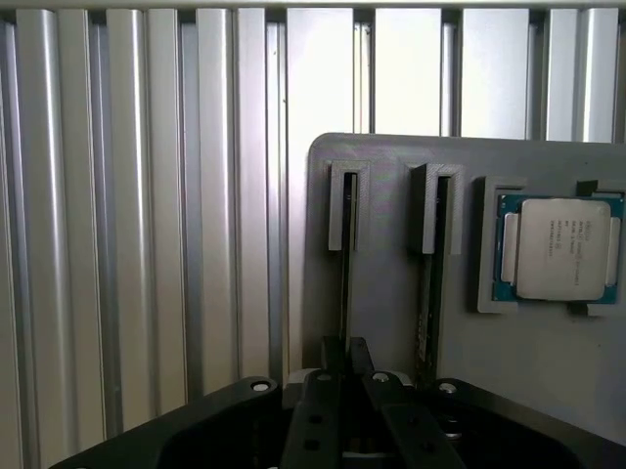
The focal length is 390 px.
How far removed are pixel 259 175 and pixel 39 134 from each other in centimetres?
10.4

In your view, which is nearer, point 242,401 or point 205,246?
point 242,401

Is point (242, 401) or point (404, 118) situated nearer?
point (242, 401)

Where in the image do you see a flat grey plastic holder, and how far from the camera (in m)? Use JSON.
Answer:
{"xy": [390, 292], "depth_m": 0.168}

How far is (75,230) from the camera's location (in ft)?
0.587

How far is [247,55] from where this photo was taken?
0.174 meters

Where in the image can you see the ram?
(345, 274)

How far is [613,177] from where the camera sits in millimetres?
166

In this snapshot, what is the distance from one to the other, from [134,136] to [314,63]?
0.089m

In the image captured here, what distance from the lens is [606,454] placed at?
7.2 centimetres

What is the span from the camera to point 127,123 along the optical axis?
0.578 feet

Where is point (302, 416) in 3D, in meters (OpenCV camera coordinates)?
(-0.002, 0.041, 0.088)

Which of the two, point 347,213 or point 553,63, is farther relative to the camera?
point 553,63

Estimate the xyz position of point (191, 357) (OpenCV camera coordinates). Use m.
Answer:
(-0.057, 0.056, 0.182)

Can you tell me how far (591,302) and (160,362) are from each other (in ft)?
0.629

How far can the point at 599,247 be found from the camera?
0.154 meters

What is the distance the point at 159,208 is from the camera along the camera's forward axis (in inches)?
7.02

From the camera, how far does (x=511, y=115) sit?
17.3 centimetres

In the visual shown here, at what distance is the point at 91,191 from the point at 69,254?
3.2 cm
